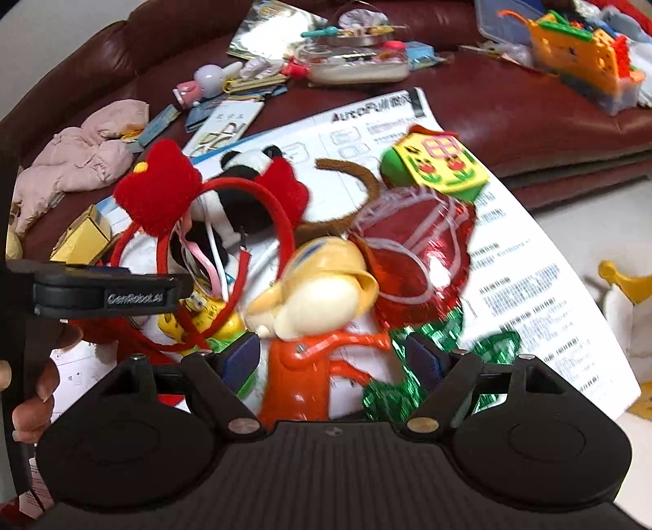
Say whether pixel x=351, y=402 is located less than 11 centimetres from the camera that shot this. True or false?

false

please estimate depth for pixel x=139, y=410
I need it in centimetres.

5.3

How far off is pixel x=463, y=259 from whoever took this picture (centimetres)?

20.8

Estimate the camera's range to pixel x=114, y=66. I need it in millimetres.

696

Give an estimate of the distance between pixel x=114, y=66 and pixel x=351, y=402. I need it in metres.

1.236

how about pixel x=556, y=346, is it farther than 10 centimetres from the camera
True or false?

true

